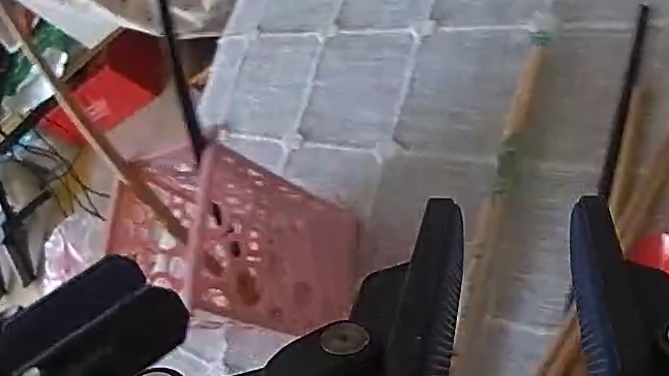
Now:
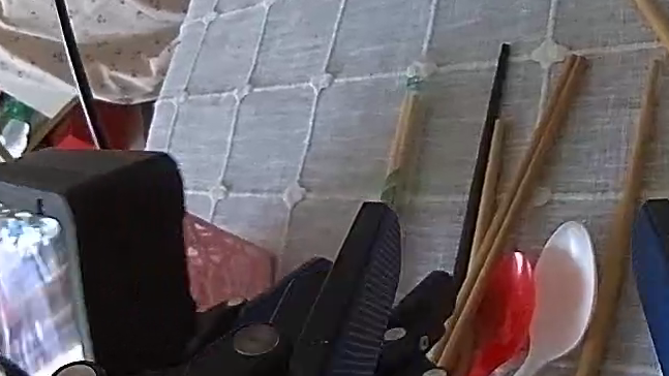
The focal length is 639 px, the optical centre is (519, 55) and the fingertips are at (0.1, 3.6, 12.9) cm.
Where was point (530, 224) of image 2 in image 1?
out of view
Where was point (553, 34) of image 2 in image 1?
out of view
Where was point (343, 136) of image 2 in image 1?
[450, 91]
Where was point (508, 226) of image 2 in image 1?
[649, 203]
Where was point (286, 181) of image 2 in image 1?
[378, 135]
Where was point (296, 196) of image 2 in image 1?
[389, 152]
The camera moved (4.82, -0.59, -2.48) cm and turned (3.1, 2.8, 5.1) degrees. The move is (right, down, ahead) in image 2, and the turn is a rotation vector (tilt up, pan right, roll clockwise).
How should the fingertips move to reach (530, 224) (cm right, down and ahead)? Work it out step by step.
In image 1: out of view, so can't triangulate
Estimated depth: about 26.3 cm
Right of the camera: about 0.5 cm
Down from the camera: about 7.1 cm
From the fingertips = (right, down, depth) - fingertips = (0.5, 7.1, 26.3) - (0.1, 3.6, 12.9) = (0.4, 3.5, 13.4) cm
Between the fingers? no
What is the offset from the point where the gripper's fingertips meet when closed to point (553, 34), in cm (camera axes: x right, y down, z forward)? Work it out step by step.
In image 1: out of view, so can't triangulate
Estimated depth: about 30.6 cm
Right of the camera = (x - centre x) * depth / focal length = (553 - 519) * 30.6 / 639 = 1.6 cm
Down from the camera = (y - centre y) * depth / focal length = (34 - 55) * 30.6 / 639 = -1.0 cm
From the fingertips = (right, down, depth) - fingertips = (1.6, -1.0, 30.6) - (0.1, 3.6, 12.9) = (1.5, -4.6, 17.7) cm
Between the fingers? no
